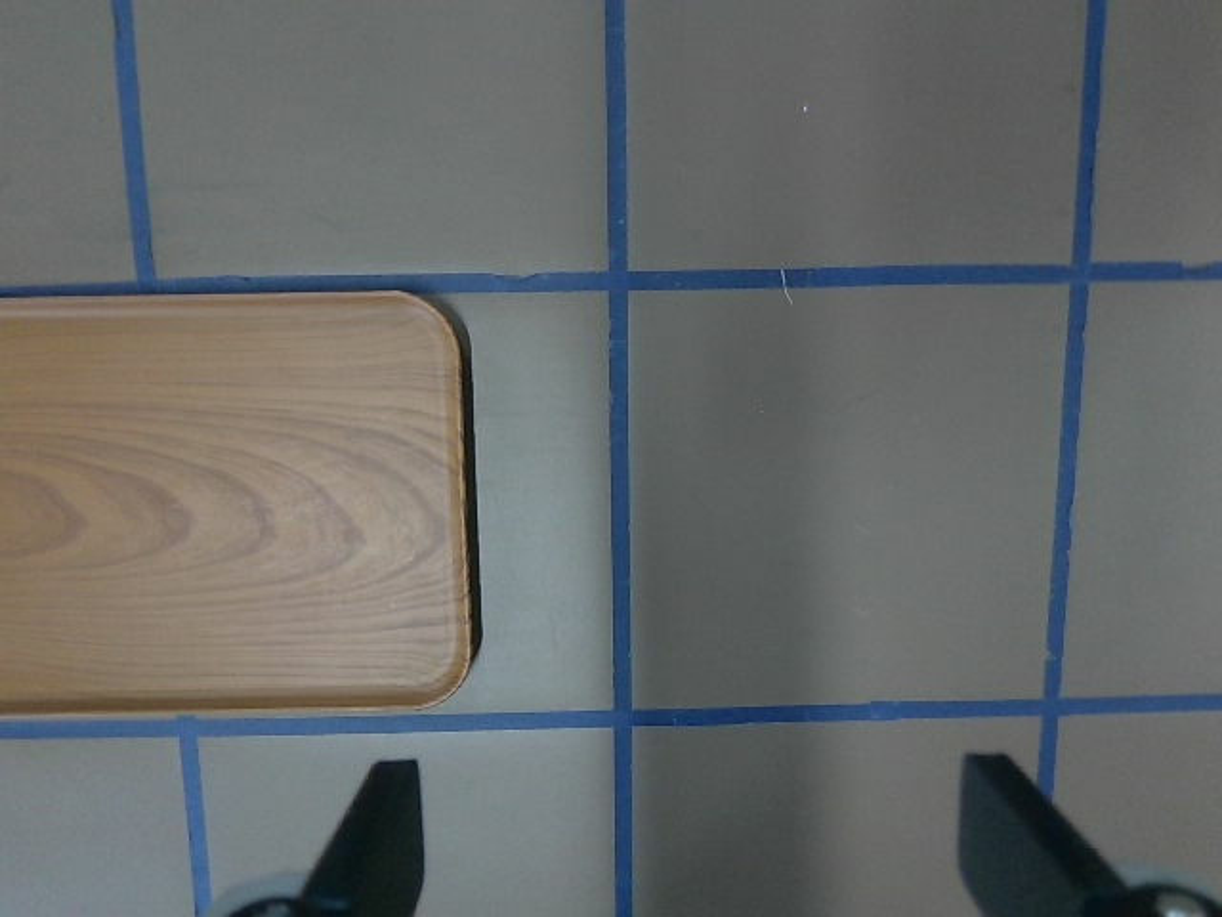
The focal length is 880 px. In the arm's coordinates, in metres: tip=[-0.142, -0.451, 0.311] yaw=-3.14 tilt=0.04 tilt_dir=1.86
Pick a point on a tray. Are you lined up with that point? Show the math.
Tray: at (235, 491)
Going straight down, the gripper lands at: (633, 484)
Offset right in the picture ≈ -0.212 m
Offset up in the picture ≈ -0.002 m
Picture right, in the arm's axes = (cos(yaw), sin(yaw)) = (cos(-3.14), sin(-3.14)) = (-1.000, -0.002)
Picture up, in the arm's axes = (-sin(yaw), cos(yaw)) = (0.002, -1.000)
Move = offset right · picture right + offset up · picture up = -0.212 · (-1.000, -0.002) + (-0.002) · (0.002, -1.000) = (0.212, 0.002) m
Goal = tip + move = (-0.142, -0.451) + (0.212, 0.002) = (0.070, -0.449) m
Distance to move = √(0.212² + 0.002²) = 0.212 m
Lined up (within 0.02 m)? 0.212 ≥ 0.02, so no
